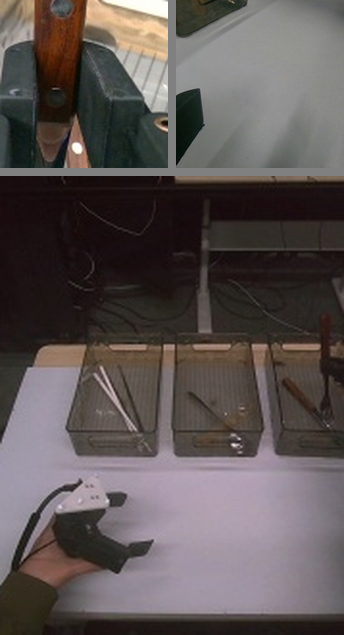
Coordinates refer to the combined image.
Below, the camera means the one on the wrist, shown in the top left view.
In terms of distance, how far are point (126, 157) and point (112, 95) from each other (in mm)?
15

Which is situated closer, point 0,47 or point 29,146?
point 29,146

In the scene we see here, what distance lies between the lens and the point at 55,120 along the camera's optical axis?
98mm

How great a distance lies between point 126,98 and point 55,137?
32 mm

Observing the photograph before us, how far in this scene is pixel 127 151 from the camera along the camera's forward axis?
79 millimetres

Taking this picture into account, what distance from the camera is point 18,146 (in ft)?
0.249

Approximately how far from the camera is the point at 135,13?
0.925ft

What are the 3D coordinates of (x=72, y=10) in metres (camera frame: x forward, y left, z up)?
(0.086, 0.003, 0.019)

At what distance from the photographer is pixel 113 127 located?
76mm

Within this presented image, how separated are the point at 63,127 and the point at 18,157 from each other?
0.024m

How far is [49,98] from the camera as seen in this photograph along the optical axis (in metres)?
0.095

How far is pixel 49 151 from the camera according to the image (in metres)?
0.100

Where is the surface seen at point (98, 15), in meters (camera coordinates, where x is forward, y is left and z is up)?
(0.292, -0.012, 0.059)

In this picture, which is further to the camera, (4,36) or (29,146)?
(4,36)

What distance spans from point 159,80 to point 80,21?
20.1cm

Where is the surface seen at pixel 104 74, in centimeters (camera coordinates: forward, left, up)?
(8.4, -0.5, 0.2)

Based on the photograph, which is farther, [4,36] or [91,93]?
[4,36]

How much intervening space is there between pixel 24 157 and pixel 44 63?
26 mm

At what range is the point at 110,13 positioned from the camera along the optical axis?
0.289m

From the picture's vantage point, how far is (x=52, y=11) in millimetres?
85
